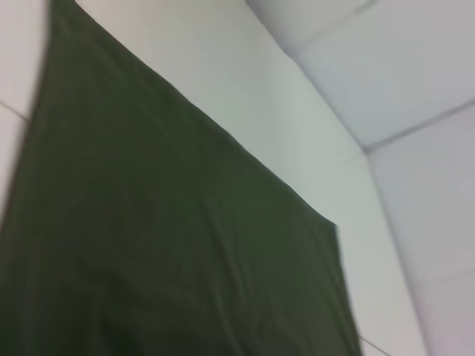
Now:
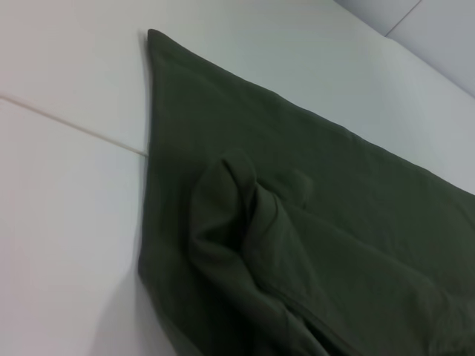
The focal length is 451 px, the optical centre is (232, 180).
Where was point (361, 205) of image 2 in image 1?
[225, 208]
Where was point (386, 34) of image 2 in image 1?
[286, 50]
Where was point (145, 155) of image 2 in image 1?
[25, 118]
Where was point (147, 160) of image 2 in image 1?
[26, 125]
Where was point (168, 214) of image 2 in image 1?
[35, 184]
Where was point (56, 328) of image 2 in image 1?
out of view
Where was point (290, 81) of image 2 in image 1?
[190, 76]
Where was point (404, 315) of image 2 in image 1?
[237, 312]
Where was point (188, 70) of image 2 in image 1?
[90, 40]
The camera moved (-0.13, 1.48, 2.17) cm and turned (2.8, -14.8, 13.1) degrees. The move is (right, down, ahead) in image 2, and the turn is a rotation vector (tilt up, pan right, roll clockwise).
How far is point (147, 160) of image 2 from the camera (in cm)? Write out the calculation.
Match in image 1: (26, 125)
Lens distortion: small
Without the rotation = (26, 125) rotated by (-2.8, 14.8, -13.1) degrees = (150, 182)
Shift in y = 182 − 160 = 22 px
Pixels from centre = 182 − 180 = 2 px
Depth = (focal length × move down − pixels from centre × move ahead) ÷ shift = (451 × 1.48 − 2 × 2.17) ÷ 22 = (667.48 − 4.34) ÷ 22 = 663.14 ÷ 22 = 30.1 cm
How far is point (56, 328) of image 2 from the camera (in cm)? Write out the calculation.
Match in image 1: out of view, so can't triangulate
Depth by eye ≈ 20.9 cm
